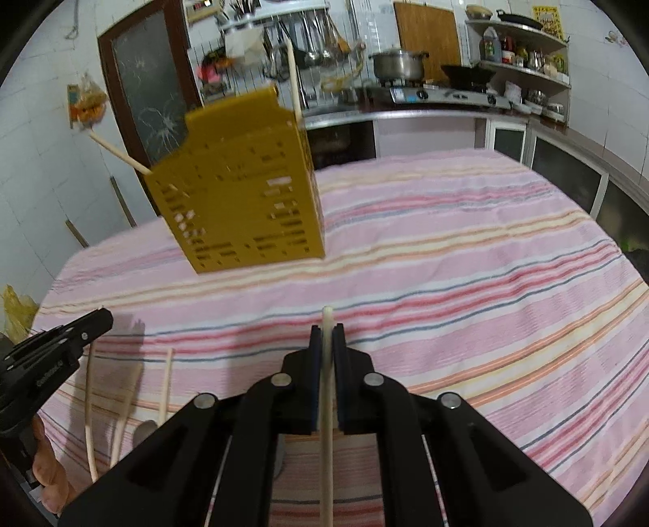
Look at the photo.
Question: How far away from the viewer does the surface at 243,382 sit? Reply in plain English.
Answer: Depth: 15.7 cm.

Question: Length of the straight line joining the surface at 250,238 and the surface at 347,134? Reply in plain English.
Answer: Roughly 90.4 cm in a straight line.

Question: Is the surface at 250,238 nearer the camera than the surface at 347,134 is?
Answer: yes

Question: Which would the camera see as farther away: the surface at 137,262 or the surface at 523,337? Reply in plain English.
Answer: The surface at 137,262 is more distant.

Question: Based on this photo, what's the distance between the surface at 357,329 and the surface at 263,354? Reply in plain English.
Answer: About 7.1 cm, straight-line.

